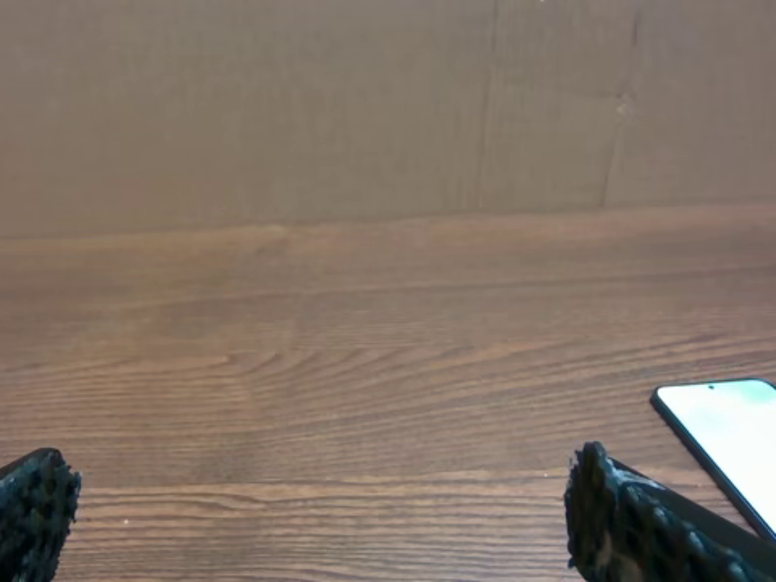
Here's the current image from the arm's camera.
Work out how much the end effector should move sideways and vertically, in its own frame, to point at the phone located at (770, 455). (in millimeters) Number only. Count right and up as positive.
(243, -134)
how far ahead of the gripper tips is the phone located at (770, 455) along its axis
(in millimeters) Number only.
147
